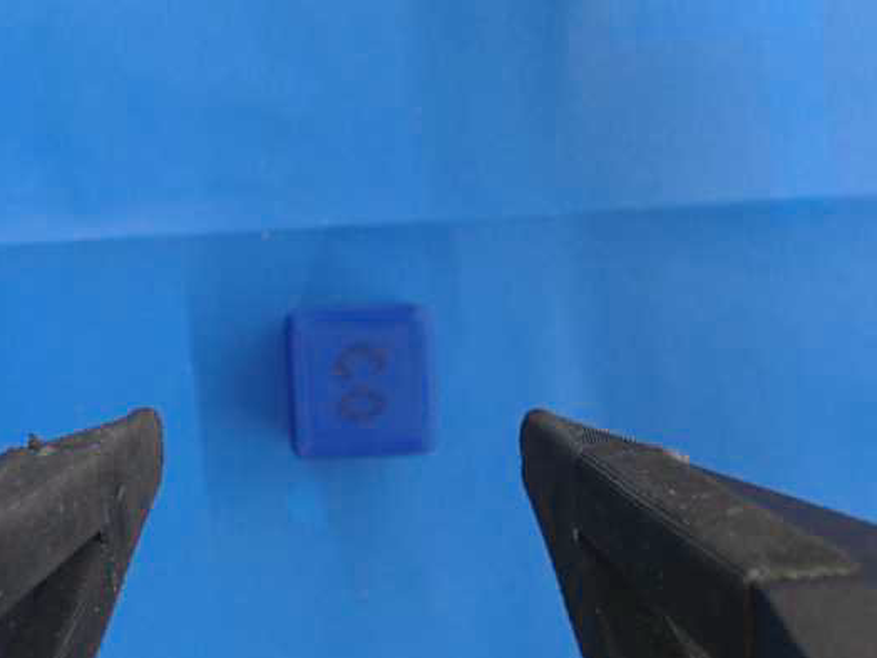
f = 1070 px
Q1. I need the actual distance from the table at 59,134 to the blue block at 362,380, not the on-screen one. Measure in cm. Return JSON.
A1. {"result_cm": 12.1}

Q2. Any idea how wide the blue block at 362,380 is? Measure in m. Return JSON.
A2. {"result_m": 0.038}

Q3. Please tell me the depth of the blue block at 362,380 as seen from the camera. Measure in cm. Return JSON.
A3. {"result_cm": 28.5}

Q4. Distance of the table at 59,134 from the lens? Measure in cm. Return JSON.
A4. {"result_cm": 31.9}

